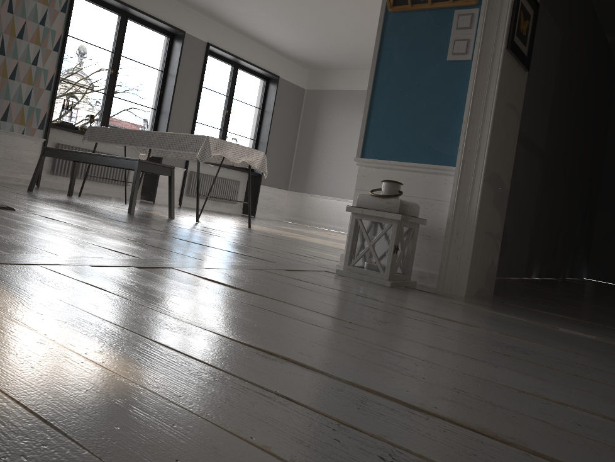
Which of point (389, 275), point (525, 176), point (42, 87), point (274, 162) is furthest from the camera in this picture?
point (274, 162)

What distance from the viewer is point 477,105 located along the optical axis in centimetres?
260

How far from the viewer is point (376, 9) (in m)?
7.02

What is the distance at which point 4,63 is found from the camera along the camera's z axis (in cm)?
625

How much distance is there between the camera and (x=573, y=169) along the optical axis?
6144 mm

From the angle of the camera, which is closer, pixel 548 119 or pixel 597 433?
pixel 597 433

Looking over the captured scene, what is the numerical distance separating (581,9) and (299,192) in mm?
6148

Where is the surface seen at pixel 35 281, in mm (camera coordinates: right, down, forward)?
(-638, 116, 1314)

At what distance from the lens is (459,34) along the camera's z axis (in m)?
2.69

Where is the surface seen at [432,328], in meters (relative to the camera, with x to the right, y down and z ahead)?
(0.36, 0.28, 1.61)

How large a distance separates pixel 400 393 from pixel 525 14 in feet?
7.85

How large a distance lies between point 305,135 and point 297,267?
836 centimetres

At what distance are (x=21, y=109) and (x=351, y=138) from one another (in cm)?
555

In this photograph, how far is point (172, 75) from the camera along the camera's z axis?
324 inches

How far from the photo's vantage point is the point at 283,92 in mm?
10253

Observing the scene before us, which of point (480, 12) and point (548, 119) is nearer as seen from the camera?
point (480, 12)

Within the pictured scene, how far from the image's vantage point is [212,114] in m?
50.2

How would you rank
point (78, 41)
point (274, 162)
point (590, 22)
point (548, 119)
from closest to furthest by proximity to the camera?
1. point (548, 119)
2. point (590, 22)
3. point (274, 162)
4. point (78, 41)

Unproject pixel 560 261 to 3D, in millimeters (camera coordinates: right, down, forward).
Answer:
(2816, 335, 6245)

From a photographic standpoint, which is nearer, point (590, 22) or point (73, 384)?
point (73, 384)

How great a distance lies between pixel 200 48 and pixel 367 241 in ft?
22.6

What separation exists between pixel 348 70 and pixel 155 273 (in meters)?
9.13

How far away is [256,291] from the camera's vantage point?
5.62 ft
